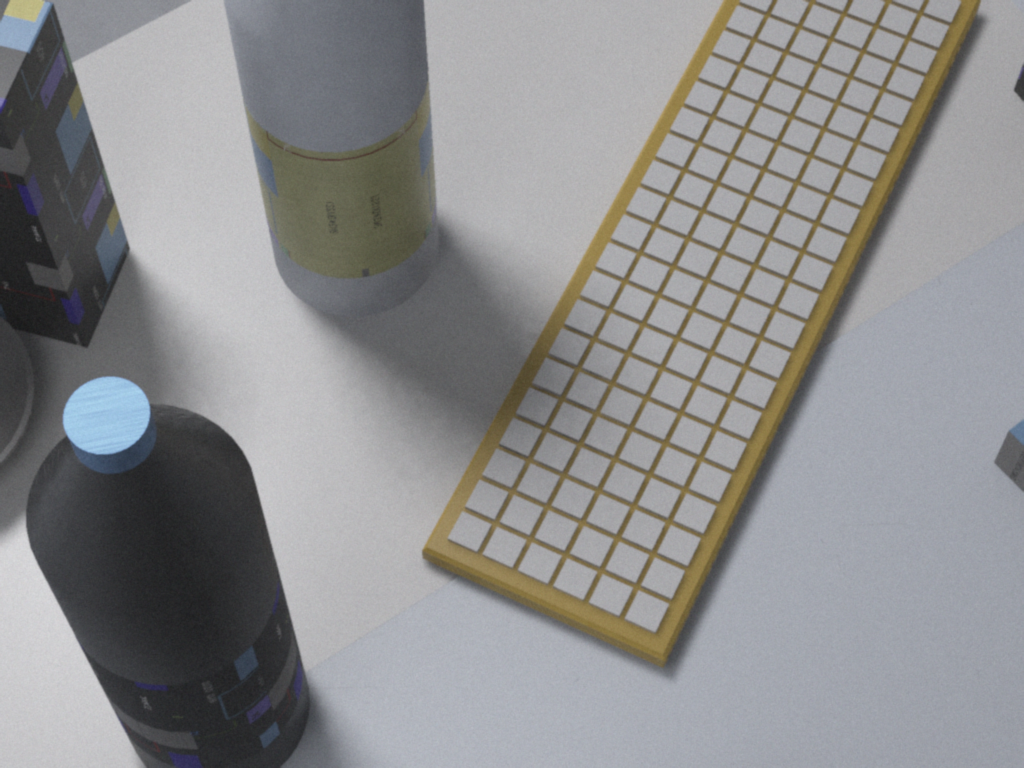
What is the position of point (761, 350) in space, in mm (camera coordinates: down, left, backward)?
(-17, -127, -1083)

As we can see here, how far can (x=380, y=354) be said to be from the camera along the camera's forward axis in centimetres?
110.2

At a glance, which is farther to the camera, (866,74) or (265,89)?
(866,74)

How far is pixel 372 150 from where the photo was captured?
98.0 cm

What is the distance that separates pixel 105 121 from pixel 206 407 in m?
0.188

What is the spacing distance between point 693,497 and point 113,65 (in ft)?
1.358

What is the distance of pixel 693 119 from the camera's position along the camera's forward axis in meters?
1.148

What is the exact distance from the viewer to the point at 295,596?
1.040 m

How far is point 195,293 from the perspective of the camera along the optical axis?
3.670 ft

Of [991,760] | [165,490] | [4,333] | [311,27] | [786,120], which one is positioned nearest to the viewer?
[165,490]

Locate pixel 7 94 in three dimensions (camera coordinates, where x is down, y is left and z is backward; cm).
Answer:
(-12.5, 21.8, -91.9)

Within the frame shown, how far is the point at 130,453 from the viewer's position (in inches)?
29.03

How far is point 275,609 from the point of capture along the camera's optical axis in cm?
87.8

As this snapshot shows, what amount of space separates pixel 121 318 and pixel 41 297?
0.188 ft

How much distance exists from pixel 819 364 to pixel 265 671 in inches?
14.01

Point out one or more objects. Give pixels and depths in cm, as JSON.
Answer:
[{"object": "bottle", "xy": [170, 581], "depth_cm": 78.2}]

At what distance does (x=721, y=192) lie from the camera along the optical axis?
1.127 m

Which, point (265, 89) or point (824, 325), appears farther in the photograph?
point (824, 325)
